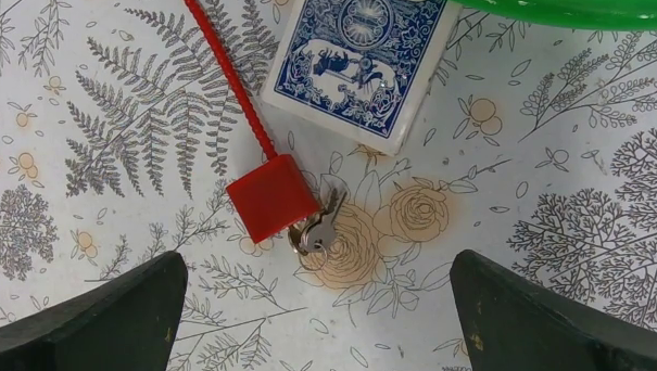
1. Estimate the true distance between the point at (121, 253) and the point at (131, 335). [centimetres] Leave out the unit.
17.4
2. In this picture, how far from the camera is the point at (217, 56)? [centimetres] Leave out the unit.
22.6
3. How far does the point at (131, 335) lie from the point of view of this shot? [centimetres] Leave out the unit.
10.6
4. which is nearer, the point at (651, 286) or the point at (121, 253)
point at (651, 286)
5. distance from the point at (72, 314) to the point at (46, 35)? [centimetres] Leave out the unit.
22.7
6. Say which is more distant from the camera: the point at (46, 35) or the point at (450, 244).
point at (46, 35)
